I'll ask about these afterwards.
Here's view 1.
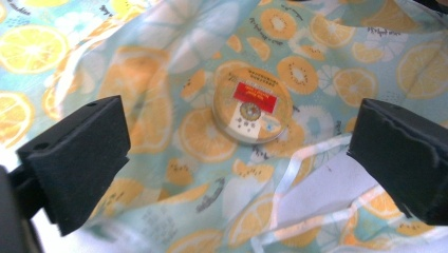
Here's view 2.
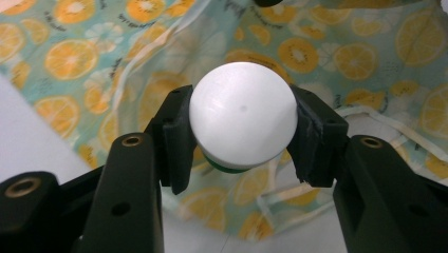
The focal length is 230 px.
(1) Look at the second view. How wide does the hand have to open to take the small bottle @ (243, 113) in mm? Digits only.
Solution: 38
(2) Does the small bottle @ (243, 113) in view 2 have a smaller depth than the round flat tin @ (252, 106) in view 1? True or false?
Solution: True.
